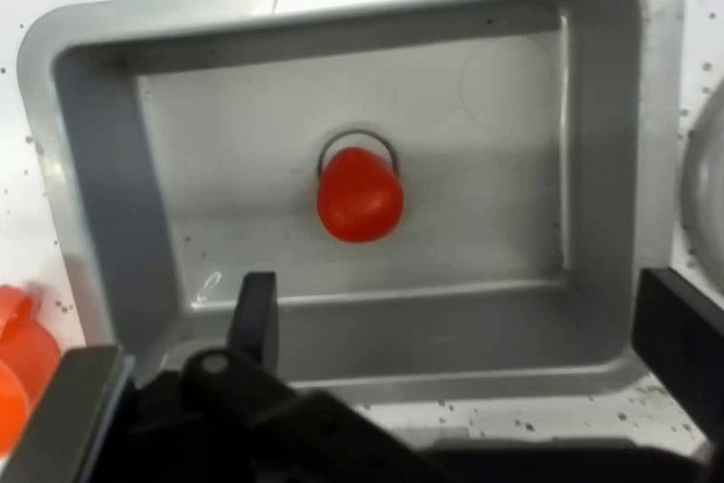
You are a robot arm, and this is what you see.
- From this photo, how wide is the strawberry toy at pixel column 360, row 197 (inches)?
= 1.6
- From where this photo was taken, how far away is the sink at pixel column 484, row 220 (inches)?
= 13.5
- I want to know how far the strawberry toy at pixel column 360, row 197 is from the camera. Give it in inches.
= 11.9
